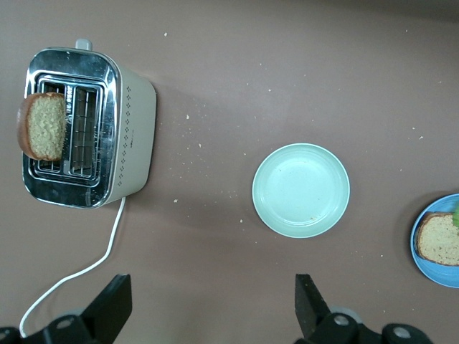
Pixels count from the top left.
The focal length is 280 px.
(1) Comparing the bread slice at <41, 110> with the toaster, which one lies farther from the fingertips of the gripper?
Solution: the bread slice
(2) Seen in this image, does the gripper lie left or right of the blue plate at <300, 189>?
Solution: left
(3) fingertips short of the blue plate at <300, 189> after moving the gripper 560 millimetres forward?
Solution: no
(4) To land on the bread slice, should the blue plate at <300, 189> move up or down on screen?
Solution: up
